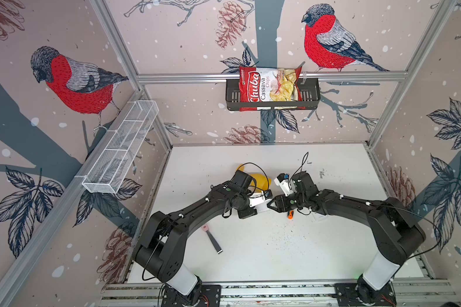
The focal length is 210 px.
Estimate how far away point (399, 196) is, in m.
1.043
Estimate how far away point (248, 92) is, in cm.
88.7
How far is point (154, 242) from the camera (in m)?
0.478
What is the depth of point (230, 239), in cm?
88.8
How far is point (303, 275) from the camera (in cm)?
79.4
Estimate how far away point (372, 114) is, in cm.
112.9
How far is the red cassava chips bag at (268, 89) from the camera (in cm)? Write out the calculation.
Endpoints: (239, 89), (298, 89)
Actual span ≈ 24.8 cm
Span in the image = 298 - 239 = 59 px
Depth = focal length × actual span / span in the image = 210 × 24.8 / 59 = 88.3 cm
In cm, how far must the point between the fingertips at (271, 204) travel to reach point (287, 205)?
10.3
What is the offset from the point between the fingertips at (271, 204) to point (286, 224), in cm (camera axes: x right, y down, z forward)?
6.6, 9.2, 2.4
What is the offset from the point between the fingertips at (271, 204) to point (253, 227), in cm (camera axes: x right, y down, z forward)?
-7.7, 10.0, 1.5
